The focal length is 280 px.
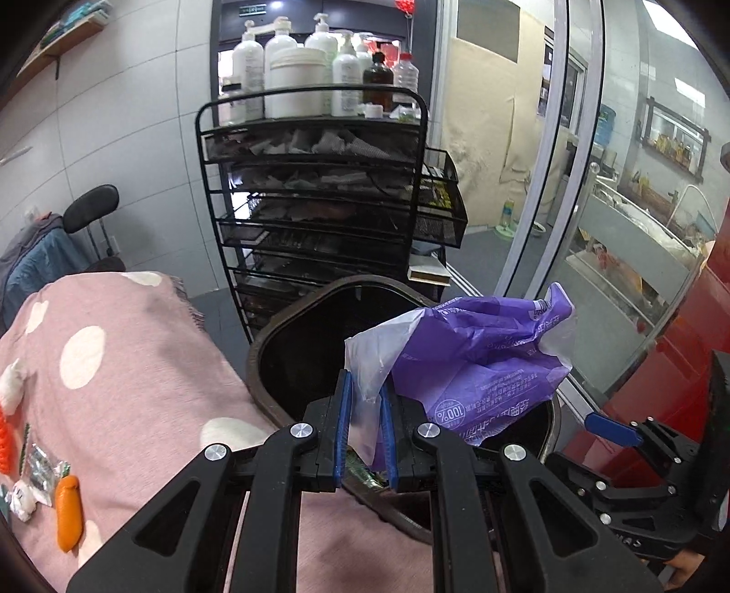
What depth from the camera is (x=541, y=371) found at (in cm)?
14.0

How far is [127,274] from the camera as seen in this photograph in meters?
0.275

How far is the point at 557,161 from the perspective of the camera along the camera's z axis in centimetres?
74.3

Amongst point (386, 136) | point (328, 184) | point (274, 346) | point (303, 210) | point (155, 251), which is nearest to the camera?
point (274, 346)

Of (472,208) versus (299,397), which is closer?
(299,397)

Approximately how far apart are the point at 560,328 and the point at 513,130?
73.12 inches

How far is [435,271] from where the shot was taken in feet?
1.848

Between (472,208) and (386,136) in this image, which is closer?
(386,136)

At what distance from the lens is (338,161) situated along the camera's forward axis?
46.2cm

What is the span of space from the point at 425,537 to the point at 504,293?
1.170m

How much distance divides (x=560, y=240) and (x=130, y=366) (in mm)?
1091

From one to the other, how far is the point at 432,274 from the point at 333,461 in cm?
51.9

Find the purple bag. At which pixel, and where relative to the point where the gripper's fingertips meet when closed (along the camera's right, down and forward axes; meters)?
(475,361), offset (0.055, -0.007, 0.001)

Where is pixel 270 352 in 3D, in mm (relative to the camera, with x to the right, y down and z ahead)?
(-98, 47, 272)

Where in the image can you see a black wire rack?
(315, 192)

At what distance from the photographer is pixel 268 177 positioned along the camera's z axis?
51.7 centimetres

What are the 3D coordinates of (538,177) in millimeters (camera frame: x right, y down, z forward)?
(621, -465, 793)

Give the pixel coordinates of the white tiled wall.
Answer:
(137, 114)

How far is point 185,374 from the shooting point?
17.8 cm

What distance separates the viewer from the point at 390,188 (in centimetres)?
49.0
